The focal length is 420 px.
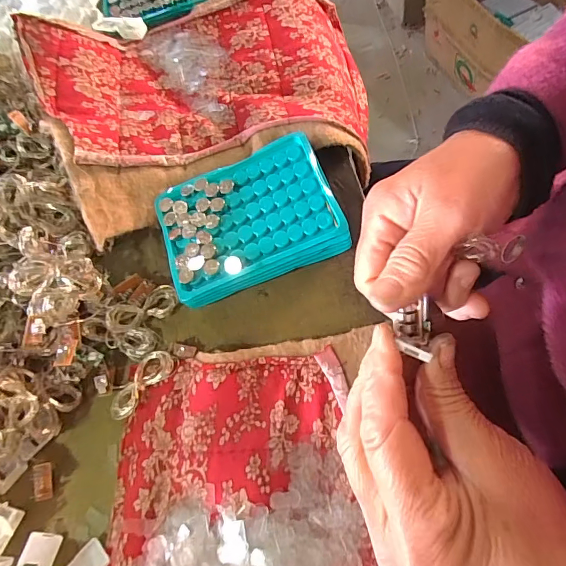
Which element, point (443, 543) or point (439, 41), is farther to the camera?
point (439, 41)

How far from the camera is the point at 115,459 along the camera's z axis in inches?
12.63

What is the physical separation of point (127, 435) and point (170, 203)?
0.169 m

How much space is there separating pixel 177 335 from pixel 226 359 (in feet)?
0.176

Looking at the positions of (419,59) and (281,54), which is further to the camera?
(419,59)

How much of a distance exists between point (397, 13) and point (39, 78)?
1.197 metres

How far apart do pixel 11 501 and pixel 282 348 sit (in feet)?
0.677

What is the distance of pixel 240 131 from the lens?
35.5cm

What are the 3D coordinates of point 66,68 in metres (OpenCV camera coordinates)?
(-0.192, -0.194, 0.382)

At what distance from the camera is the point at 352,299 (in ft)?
1.032

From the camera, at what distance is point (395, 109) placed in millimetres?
1149

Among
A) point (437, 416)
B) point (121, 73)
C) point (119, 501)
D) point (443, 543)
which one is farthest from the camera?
point (121, 73)

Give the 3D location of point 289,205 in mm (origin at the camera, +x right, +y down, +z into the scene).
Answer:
(6, -60, 316)

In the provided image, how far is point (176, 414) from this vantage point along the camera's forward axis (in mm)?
306

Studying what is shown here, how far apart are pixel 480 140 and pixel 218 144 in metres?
0.222

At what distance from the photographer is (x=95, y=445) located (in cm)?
32.9

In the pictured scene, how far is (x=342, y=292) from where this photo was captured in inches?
12.51

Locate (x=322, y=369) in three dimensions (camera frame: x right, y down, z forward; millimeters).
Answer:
(29, 57, 292)

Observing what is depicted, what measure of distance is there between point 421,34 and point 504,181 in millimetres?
1255

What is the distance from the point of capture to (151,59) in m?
0.415

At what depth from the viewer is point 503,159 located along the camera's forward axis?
201mm

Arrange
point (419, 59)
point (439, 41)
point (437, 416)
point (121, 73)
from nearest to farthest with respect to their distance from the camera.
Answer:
point (437, 416), point (121, 73), point (439, 41), point (419, 59)
